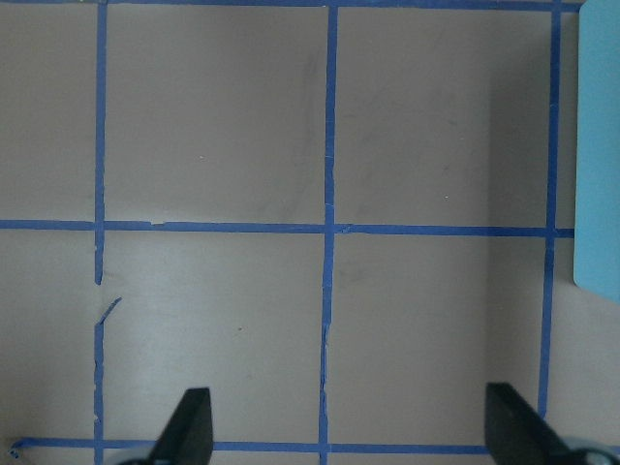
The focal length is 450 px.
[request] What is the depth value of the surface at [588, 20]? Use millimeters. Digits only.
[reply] 463
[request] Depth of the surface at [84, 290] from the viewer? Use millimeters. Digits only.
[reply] 482
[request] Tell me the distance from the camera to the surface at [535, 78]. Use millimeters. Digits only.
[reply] 476
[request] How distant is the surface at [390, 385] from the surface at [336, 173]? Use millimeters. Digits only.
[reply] 237
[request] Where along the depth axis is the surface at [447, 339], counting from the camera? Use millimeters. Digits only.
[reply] 487
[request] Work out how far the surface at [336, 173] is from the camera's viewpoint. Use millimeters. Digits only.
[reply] 479
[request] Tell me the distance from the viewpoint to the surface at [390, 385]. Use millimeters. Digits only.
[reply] 489
